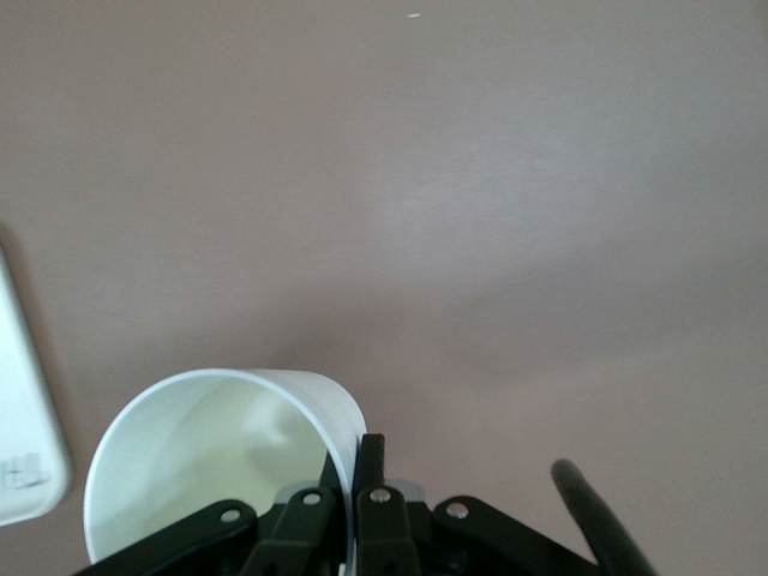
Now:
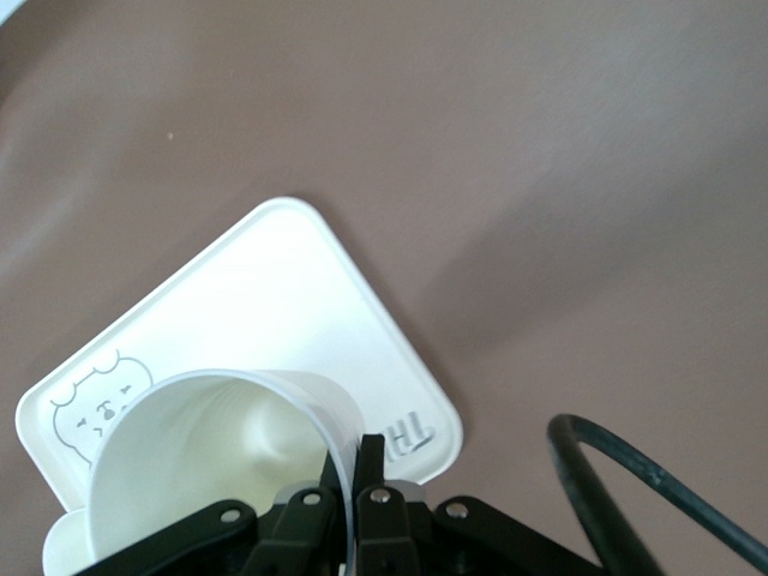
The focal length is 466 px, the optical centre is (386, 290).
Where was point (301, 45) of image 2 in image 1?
[33, 81]
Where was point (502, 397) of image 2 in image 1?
hidden
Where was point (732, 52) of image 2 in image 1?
[386, 249]
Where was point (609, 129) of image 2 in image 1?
[273, 272]
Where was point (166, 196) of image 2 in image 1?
out of view
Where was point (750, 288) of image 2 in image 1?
hidden
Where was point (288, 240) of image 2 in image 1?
out of view
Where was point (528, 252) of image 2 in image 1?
[176, 351]
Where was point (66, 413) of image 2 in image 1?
out of view
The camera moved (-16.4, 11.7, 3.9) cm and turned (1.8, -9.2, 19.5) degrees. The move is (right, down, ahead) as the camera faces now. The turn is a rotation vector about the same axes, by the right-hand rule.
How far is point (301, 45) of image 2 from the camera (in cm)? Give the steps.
Match in image 1: (33, 81)
Lens distortion: small
Without the rotation = (33, 81) rotated by (-1.8, 9.2, -19.5) degrees = (101, 222)
Disparity in x = 101 - 301 = -200 px
Pixels from centre = 101 - 386 = -285 px
Depth = (focal length · move right - pixels from centre · move ahead) / disparity = (466 · (-16.4) - (-285) · 3.9) / (-200) = (-7642.4 - (-1111.5)) / (-200) = -6530.9 / (-200) = 32.7 cm
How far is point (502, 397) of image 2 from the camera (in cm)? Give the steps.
Match in image 1: hidden, so can't triangulate
Estimated depth ≈ 31.5 cm
